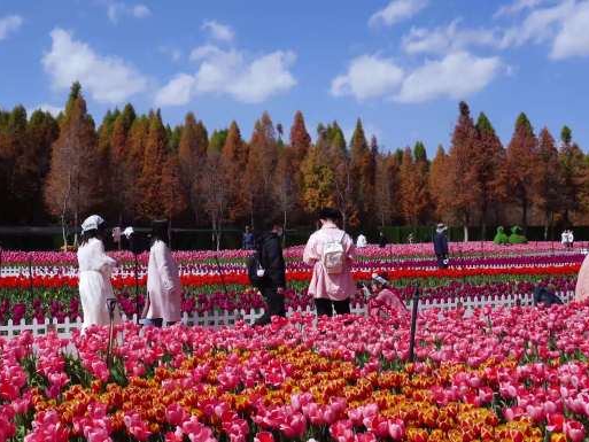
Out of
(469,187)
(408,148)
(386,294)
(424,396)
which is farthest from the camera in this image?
(408,148)

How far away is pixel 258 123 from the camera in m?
59.7

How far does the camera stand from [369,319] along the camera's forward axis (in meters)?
6.76

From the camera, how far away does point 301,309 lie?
34.9ft

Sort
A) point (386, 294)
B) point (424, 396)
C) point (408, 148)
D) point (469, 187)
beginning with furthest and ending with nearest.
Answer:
point (408, 148) → point (469, 187) → point (386, 294) → point (424, 396)

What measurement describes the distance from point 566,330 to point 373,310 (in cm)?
215

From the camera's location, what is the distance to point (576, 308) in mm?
7765

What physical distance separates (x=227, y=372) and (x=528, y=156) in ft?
188

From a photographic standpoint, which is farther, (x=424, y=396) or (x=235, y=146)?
(x=235, y=146)

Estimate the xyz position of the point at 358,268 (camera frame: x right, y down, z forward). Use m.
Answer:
(1.90, 1.39, 21.78)

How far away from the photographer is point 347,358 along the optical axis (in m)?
4.91

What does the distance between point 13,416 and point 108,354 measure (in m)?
1.22

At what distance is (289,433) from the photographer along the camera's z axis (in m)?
2.89

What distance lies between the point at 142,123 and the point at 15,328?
46572mm

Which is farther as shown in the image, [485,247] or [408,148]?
[408,148]

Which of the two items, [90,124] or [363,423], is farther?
[90,124]

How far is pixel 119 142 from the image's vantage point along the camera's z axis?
5235 centimetres

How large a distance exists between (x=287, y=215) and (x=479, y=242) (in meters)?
14.6

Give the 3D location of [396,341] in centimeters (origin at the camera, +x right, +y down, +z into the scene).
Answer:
(72, 85, 522)

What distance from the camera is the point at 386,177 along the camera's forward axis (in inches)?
2464

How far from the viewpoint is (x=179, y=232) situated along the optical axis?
152ft

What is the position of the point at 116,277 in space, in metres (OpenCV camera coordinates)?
(-3.76, 1.19, 15.32)

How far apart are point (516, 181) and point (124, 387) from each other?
5579 centimetres
